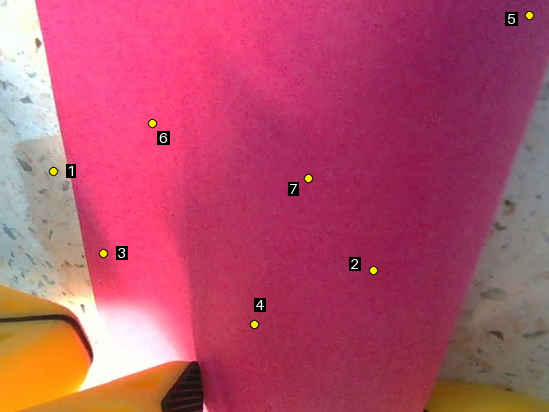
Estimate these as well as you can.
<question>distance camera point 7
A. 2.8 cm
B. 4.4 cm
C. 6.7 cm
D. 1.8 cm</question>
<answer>C.</answer>
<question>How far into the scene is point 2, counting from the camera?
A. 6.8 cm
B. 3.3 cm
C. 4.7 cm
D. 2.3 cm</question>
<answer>A.</answer>
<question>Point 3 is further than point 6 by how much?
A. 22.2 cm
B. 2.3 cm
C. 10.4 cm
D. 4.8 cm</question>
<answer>B.</answer>
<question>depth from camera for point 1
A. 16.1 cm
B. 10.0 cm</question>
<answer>B.</answer>
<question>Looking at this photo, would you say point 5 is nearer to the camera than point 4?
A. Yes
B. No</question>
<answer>A.</answer>
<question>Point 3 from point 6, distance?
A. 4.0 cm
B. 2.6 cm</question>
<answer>A.</answer>
